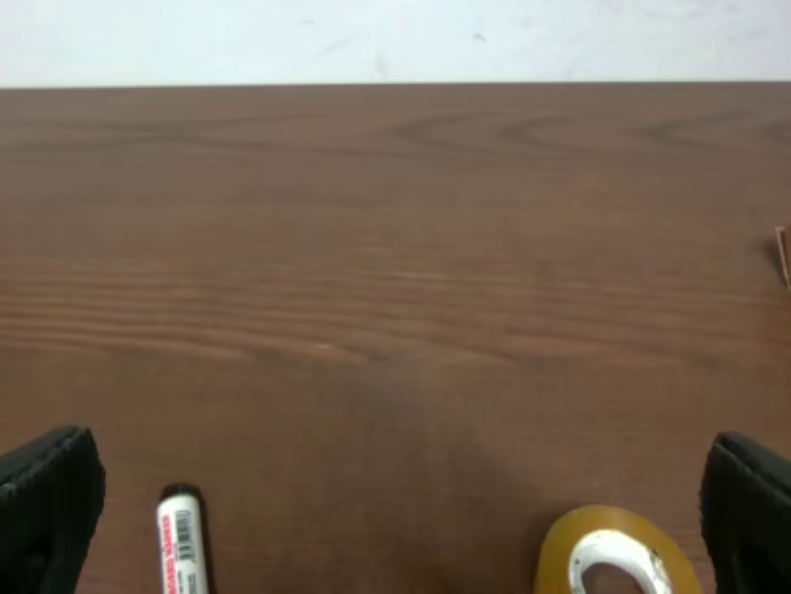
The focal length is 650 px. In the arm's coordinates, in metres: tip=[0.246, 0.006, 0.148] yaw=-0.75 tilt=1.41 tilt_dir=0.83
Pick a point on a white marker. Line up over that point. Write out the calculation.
White marker: pixel (184, 543)
Where the gripper would land: below the picture
Gap right in the picture ≈ -0.083 m
Gap up in the picture ≈ 0.072 m
Picture right, in the arm's axes = (cos(yaw), sin(yaw)) = (cos(-0.75), sin(-0.75)) = (0.732, -0.682)
Picture up, in the arm's axes = (-sin(yaw), cos(yaw)) = (0.682, 0.732)
Move = gap right × picture right + gap up × picture up = -0.083 × (0.732, -0.682) + 0.072 × (0.682, 0.732) = (-0.012, 0.109) m
Target = tip + move = (0.246, 0.006) + (-0.012, 0.109) = (0.234, 0.115) m
Length of the move = √((-0.012)² + 0.109²) = 0.110 m
Already lined up (within 0.02 m)? 0.110 ≥ 0.02, so no
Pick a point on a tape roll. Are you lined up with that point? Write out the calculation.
Tape roll: pixel (600, 535)
Where the gripper would land: below the picture
Gap right in the picture ≈ 0.069 m
Gap up in the picture ≈ 0.070 m
Picture right, in the arm's axes = (cos(yaw), sin(yaw)) = (cos(-0.75), sin(-0.75)) = (0.732, -0.682)
Picture up, in the arm's axes = (-sin(yaw), cos(yaw)) = (0.682, 0.732)
Move = gap right × picture right + gap up × picture up = 0.069 × (0.732, -0.682) + 0.070 × (0.682, 0.732) = (0.098, 0.004) m
Target = tip + move = (0.246, 0.006) + (0.098, 0.004) = (0.344, 0.010) m
Length of the move = √(0.098² + 0.004²) = 0.098 m
Lined up (within 0.02 m)? 0.098 ≥ 0.02, so no
